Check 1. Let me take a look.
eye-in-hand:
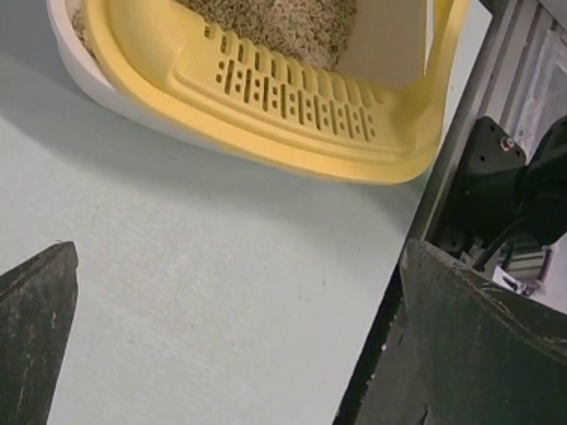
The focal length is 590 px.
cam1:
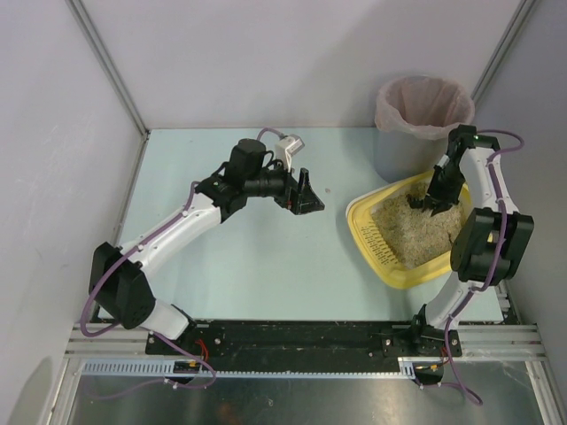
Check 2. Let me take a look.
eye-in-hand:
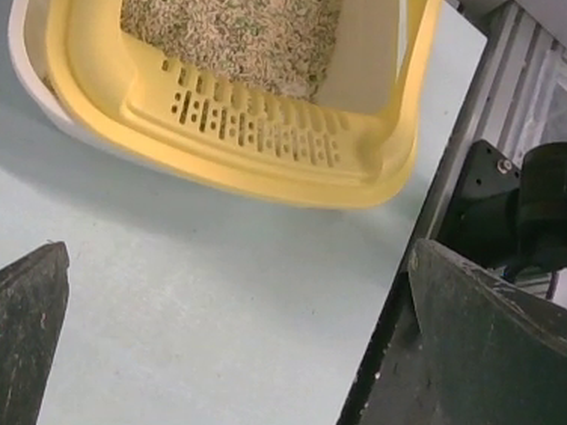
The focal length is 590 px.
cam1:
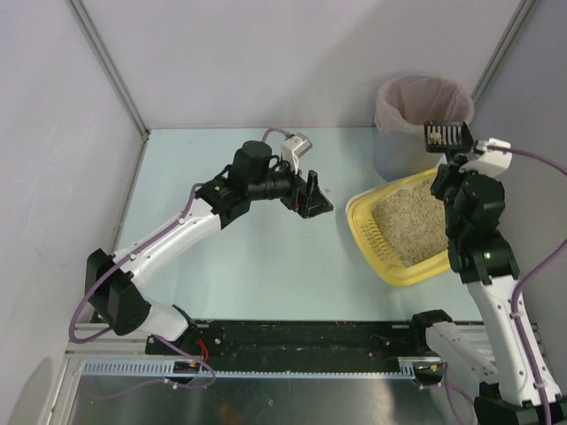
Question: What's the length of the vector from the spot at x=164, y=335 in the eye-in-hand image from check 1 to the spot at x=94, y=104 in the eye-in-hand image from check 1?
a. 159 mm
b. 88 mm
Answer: a. 159 mm

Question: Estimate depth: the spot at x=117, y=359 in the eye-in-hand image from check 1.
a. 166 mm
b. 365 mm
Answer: b. 365 mm

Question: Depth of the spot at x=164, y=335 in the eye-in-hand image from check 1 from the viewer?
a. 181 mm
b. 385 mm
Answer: b. 385 mm

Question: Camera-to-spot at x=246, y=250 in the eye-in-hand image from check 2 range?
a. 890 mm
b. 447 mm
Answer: b. 447 mm

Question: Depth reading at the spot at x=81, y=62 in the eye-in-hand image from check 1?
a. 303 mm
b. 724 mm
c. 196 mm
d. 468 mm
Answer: a. 303 mm

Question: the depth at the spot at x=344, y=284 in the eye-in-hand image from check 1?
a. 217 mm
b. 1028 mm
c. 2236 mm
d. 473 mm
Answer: d. 473 mm

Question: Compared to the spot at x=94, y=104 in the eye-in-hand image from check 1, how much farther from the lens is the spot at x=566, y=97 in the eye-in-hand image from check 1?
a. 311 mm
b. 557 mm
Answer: a. 311 mm

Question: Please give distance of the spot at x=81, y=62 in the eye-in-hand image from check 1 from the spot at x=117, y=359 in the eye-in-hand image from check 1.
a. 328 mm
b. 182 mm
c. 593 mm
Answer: b. 182 mm

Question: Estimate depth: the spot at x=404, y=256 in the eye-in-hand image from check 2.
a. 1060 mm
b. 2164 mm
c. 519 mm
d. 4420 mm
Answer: c. 519 mm

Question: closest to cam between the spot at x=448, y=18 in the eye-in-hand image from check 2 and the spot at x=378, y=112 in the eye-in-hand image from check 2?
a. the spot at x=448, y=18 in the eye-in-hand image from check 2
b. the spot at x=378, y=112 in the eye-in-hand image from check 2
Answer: b. the spot at x=378, y=112 in the eye-in-hand image from check 2

